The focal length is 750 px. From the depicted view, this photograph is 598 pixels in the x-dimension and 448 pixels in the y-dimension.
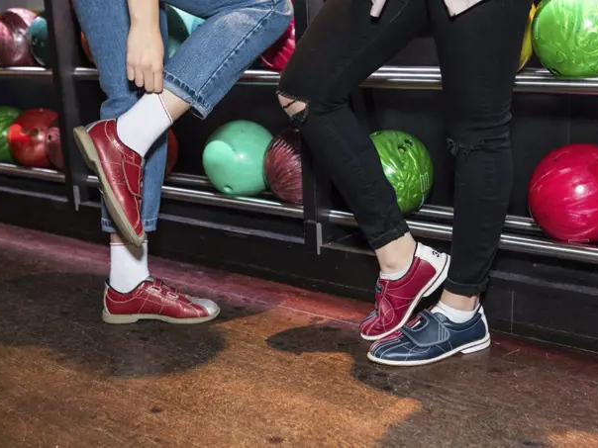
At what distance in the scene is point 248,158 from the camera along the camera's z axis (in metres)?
2.21

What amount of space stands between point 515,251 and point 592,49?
61 centimetres

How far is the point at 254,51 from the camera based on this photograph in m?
1.70

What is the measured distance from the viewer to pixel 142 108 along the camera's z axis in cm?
162

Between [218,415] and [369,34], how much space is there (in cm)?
80

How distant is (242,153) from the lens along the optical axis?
2215 mm

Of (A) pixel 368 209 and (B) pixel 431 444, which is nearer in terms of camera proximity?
(B) pixel 431 444

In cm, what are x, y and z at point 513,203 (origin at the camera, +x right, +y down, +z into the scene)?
(60, -6, 211)

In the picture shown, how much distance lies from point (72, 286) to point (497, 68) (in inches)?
56.4

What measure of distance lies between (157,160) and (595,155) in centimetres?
104

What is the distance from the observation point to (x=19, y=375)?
65.0 inches

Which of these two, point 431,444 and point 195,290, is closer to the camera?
point 431,444

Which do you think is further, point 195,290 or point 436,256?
point 195,290

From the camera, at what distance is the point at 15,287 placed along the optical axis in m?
2.26

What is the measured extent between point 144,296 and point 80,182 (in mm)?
902

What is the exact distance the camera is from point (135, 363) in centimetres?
171

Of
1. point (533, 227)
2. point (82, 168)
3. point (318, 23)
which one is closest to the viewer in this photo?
point (318, 23)

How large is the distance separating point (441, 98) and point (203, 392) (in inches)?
43.9

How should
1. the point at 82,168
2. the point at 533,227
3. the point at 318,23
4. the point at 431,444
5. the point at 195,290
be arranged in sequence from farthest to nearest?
1. the point at 82,168
2. the point at 195,290
3. the point at 533,227
4. the point at 318,23
5. the point at 431,444

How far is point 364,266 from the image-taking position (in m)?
2.04

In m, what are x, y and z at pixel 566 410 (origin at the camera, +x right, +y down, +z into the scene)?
(0.51, 0.35, 1.43)

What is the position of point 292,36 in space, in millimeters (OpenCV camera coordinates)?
(-18, -524, 2104)

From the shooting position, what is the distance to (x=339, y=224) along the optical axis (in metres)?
2.19
